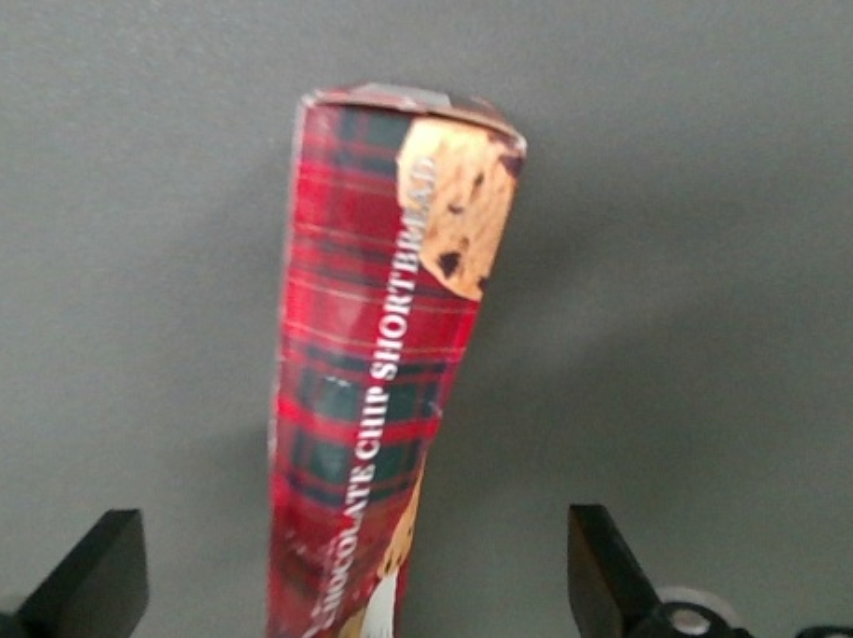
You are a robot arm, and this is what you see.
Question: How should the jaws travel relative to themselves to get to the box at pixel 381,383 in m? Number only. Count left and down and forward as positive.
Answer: (-0.008, -0.038, -0.024)

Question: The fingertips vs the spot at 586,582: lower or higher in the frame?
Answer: higher

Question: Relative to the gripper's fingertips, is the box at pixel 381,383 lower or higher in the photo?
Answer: higher

